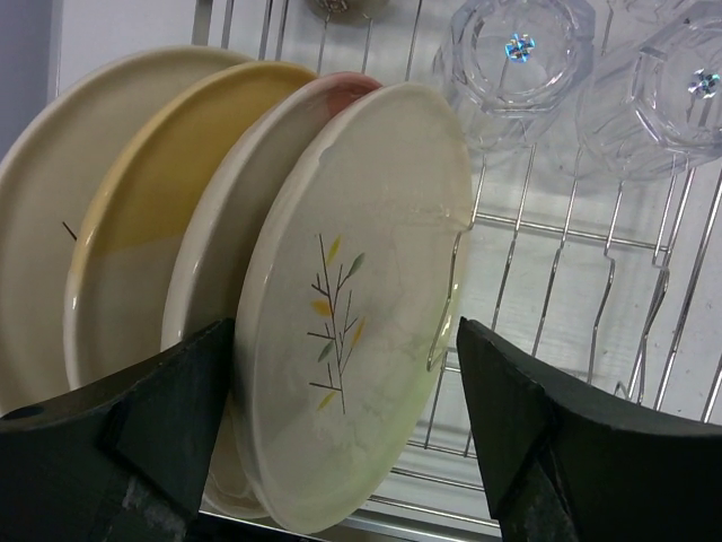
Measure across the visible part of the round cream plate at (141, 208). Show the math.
True span: about 12.7 cm
Edge pixels: (67, 376), (246, 63)
Apparent span = sqrt((246 - 67)^2 + (376 - 63)^2) = 361 px
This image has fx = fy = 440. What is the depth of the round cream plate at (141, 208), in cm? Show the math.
Depth = focal length * true span / apparent span = 440 * 12.7 / 361 = 15.5 cm
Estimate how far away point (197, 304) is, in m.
0.13
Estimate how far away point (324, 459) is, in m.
0.19
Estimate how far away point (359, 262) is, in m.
0.18
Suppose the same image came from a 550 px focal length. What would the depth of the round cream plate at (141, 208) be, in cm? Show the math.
Depth = focal length * true span / apparent span = 550 * 12.7 / 361 = 19.3 cm
